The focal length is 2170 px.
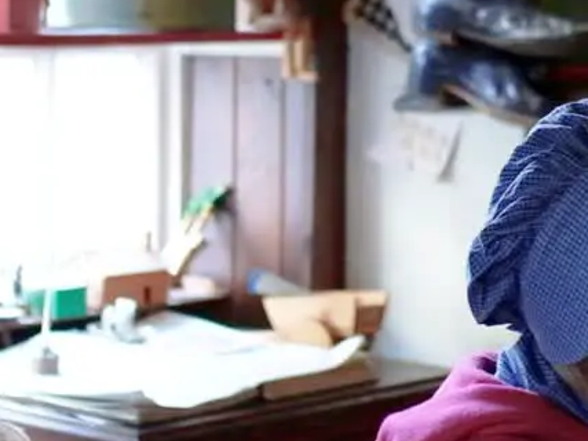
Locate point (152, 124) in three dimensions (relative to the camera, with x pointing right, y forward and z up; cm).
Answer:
(-23, 353, 16)

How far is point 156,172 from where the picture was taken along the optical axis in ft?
11.7

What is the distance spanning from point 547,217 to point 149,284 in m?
1.52

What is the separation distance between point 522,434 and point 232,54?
5.47 ft

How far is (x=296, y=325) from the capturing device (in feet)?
11.0

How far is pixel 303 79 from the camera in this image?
11.3ft

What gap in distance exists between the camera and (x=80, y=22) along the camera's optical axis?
10.3 ft

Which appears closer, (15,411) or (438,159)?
(15,411)

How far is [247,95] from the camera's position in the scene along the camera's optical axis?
139 inches

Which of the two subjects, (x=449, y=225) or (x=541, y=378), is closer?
(x=541, y=378)

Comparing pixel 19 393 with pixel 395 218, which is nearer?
pixel 19 393

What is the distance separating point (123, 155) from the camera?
3.50 meters

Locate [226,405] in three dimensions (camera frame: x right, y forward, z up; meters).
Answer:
(-0.09, 2.93, -0.25)

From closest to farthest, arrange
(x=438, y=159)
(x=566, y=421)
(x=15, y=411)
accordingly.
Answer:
(x=566, y=421), (x=15, y=411), (x=438, y=159)

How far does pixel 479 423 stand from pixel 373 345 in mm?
1619

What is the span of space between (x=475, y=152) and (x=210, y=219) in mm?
451

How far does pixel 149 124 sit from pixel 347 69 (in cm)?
33

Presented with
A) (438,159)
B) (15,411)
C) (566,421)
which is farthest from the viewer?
(438,159)

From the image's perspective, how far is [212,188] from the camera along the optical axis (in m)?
3.54

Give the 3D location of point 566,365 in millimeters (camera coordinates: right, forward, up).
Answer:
(248, 1964, -132)

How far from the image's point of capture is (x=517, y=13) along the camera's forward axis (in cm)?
324

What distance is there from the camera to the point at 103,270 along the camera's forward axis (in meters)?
3.28

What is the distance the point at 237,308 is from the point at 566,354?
64.4 inches
